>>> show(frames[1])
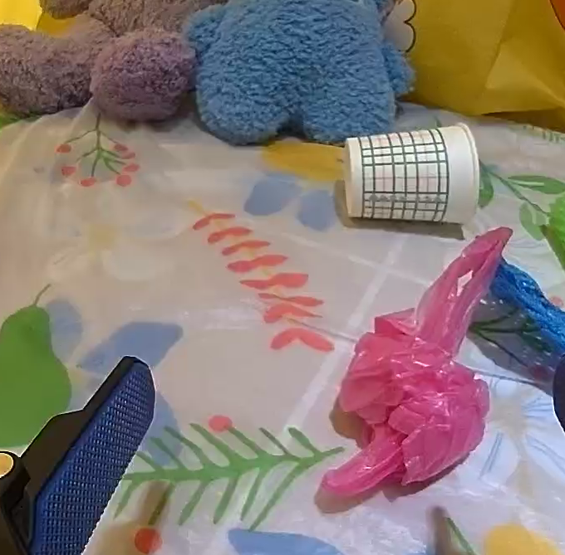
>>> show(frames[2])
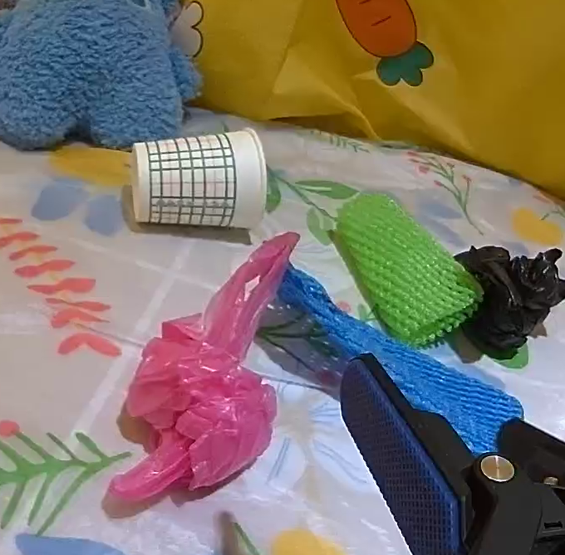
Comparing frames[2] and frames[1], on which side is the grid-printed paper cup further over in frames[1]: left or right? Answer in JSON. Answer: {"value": "right"}
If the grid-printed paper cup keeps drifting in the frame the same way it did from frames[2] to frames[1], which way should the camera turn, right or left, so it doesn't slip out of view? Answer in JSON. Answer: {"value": "right"}
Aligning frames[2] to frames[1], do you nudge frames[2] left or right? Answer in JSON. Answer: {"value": "right"}
